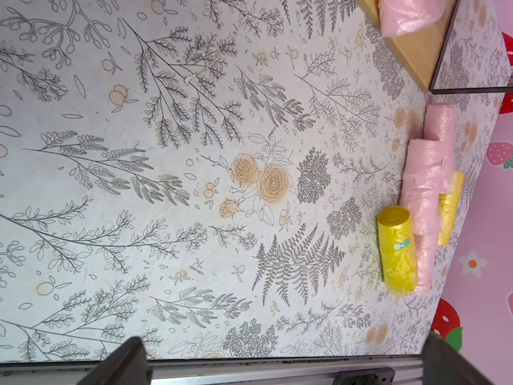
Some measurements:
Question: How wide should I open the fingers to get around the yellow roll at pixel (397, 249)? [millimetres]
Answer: Maybe 52 millimetres.

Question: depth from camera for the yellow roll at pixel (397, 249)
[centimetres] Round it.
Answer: About 43 centimetres from the camera.

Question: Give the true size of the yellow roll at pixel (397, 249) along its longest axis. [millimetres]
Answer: Roughly 135 millimetres.

